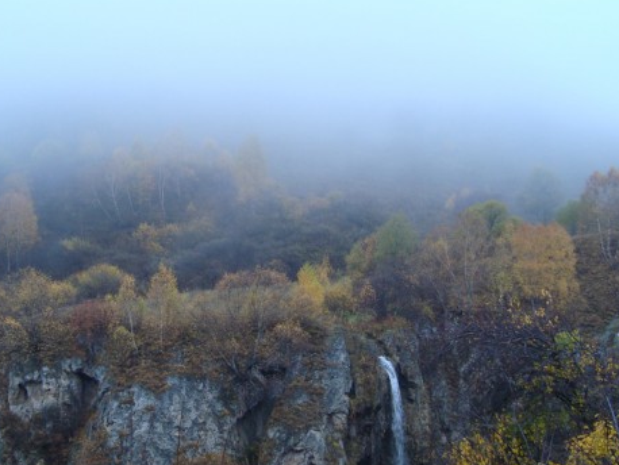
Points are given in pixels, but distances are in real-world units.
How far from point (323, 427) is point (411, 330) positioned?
34.1ft

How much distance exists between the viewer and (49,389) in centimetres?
3274

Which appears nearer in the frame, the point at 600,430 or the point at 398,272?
the point at 600,430

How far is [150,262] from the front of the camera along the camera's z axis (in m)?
58.9

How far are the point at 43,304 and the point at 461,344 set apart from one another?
3130cm

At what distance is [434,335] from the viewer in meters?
37.3

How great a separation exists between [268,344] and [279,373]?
6.72ft

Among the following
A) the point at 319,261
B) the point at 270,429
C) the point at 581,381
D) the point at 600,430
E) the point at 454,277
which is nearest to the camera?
the point at 600,430

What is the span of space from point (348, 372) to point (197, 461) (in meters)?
10.6

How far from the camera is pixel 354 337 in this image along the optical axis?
36.4 metres

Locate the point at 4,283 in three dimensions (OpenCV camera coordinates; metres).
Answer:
(-30.09, 5.03, 50.04)

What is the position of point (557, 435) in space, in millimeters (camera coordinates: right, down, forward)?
(12545, 10311, 27216)

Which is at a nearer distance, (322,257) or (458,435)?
(458,435)

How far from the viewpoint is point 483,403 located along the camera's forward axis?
33.1 meters

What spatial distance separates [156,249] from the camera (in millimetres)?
62252

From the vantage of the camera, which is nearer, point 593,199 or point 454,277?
point 454,277

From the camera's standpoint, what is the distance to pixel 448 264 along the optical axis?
39.6 meters

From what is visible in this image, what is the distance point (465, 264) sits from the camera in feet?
125

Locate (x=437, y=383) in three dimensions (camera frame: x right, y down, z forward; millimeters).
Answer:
(8602, 10189, 35820)

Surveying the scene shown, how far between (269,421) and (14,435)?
15.6 metres

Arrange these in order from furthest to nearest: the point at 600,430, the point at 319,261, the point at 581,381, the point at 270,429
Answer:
the point at 319,261, the point at 270,429, the point at 581,381, the point at 600,430

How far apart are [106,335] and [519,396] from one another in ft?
84.6

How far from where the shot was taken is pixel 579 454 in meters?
13.4
